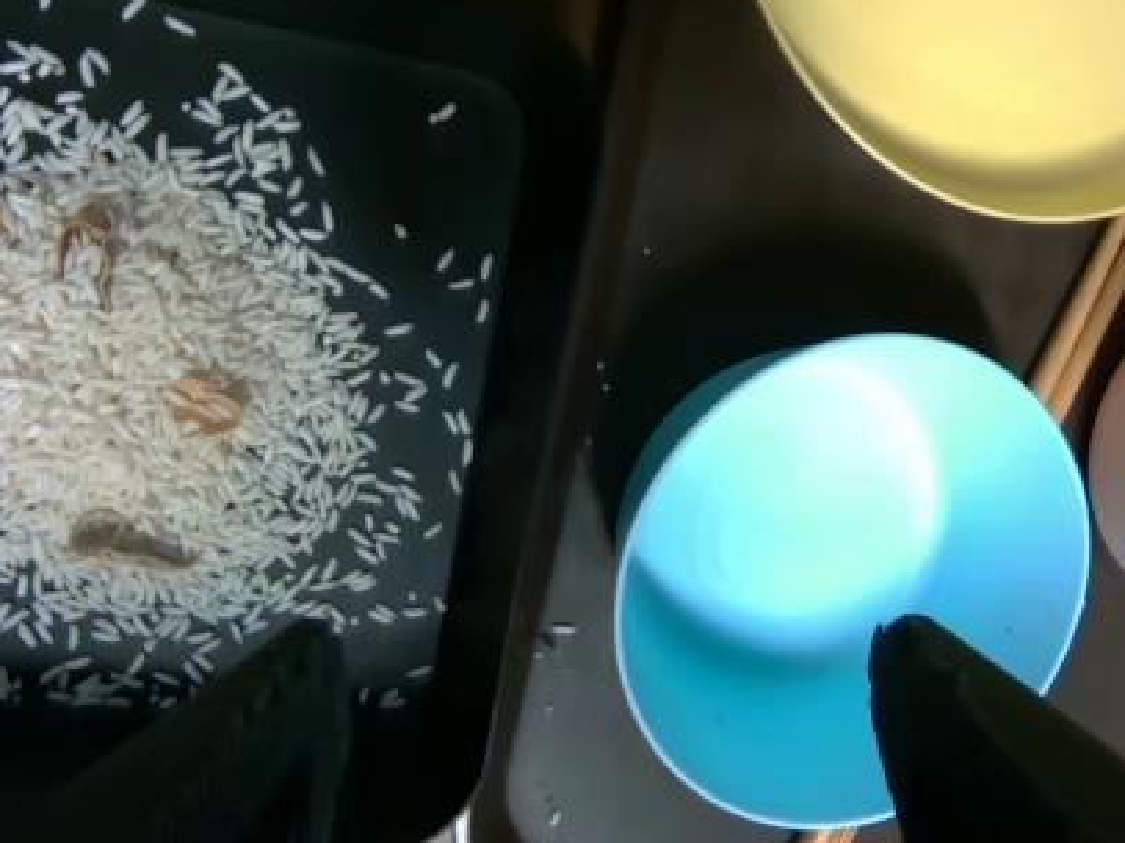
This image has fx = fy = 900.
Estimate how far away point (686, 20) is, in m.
0.22
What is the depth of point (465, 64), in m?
0.21
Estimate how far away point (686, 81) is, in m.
0.22
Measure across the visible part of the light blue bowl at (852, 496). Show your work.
Real span ≈ 11.4 cm
Opposite edges: (620, 581), (1084, 581)
Span in the image = 1084 - 620 = 464 px
